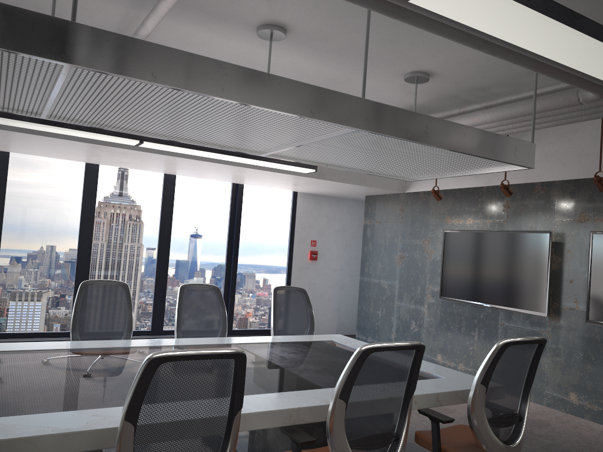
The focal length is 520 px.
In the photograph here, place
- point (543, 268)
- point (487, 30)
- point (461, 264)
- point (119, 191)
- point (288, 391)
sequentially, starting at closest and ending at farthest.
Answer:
point (487, 30)
point (288, 391)
point (543, 268)
point (461, 264)
point (119, 191)

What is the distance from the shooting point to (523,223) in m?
6.26

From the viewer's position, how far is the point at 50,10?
169 inches

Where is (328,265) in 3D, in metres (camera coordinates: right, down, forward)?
(0.49, 0.73, 9.61)

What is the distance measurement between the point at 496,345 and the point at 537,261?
3493 mm

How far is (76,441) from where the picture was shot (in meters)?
2.12

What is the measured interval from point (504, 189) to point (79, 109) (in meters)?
4.43

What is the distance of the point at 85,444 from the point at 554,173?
559 cm

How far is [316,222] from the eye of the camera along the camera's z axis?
9480 mm

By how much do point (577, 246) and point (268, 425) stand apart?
177 inches

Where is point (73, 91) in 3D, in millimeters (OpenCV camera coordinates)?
(-1233, -729, 2830)

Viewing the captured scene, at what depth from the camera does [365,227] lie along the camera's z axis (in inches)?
350

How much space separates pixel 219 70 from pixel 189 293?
2.53 m

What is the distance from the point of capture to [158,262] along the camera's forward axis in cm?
809

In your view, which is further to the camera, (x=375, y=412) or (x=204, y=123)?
(x=204, y=123)

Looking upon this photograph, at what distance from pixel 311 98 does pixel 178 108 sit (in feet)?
2.56

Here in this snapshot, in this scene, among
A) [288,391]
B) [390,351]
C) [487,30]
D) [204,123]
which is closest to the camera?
[487,30]

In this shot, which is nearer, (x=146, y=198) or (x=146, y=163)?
(x=146, y=163)

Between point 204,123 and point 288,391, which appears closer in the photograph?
point 288,391

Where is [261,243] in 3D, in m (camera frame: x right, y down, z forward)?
(-0.68, 0.30, 8.95)

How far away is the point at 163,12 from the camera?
3603 mm

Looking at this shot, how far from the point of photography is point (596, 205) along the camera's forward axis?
553 centimetres

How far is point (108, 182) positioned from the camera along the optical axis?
772 cm
